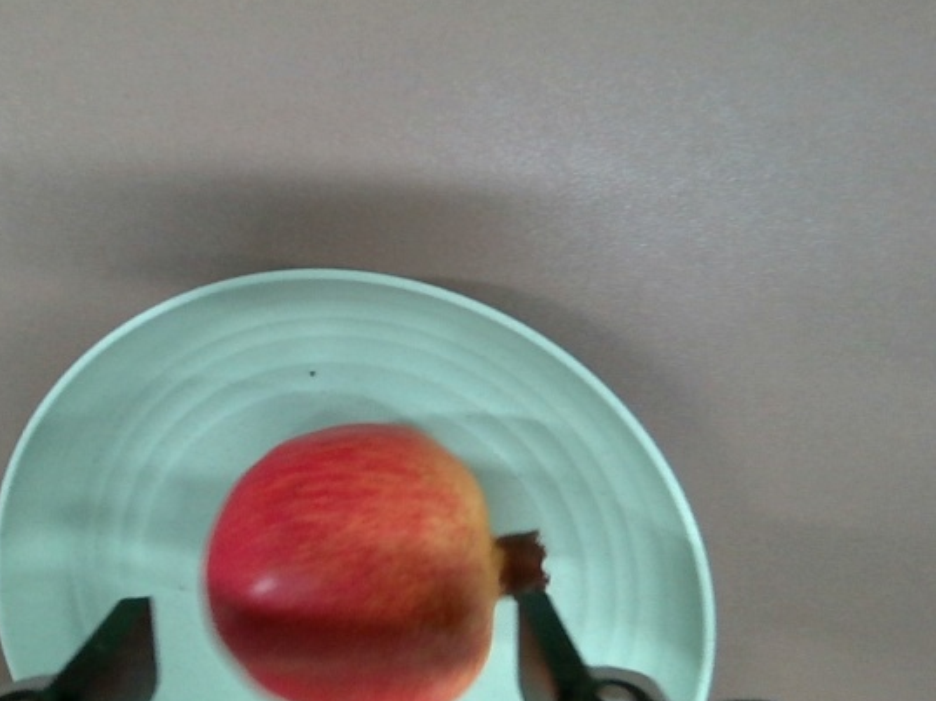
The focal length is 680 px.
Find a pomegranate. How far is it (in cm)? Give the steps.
Pixel: (352, 567)
Opposite edges: (236, 487), (486, 660)
Apparent size = sqrt((486 - 236)^2 + (660 - 487)^2) = 304 px
Real size: about 7.4 cm
Distance from the camera = focal length * real size / apparent size = 680 * 7.4 / 304 = 16.6 cm
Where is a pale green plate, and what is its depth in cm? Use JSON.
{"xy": [135, 419], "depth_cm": 21.6}
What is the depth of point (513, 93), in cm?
19.1
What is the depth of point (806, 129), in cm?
18.3
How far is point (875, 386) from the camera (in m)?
0.194
